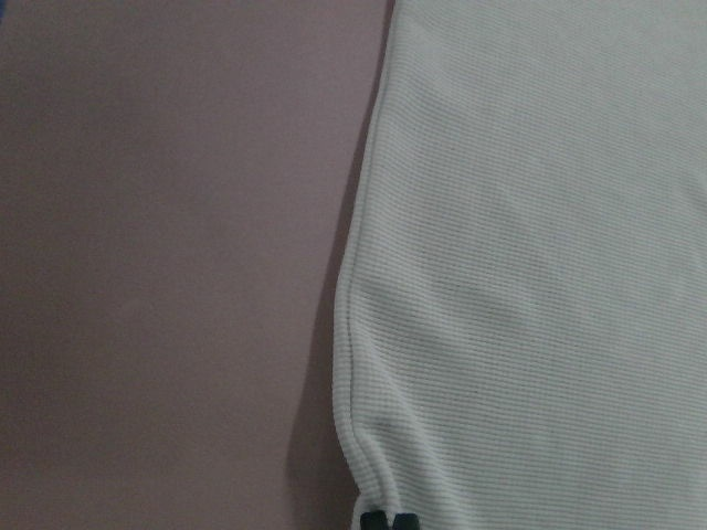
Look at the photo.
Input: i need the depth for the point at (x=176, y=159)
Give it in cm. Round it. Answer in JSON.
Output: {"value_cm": 19}
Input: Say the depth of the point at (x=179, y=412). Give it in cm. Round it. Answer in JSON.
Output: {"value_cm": 18}
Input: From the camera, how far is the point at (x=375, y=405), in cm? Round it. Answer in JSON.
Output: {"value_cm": 19}
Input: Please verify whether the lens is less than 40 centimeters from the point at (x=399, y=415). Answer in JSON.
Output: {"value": true}
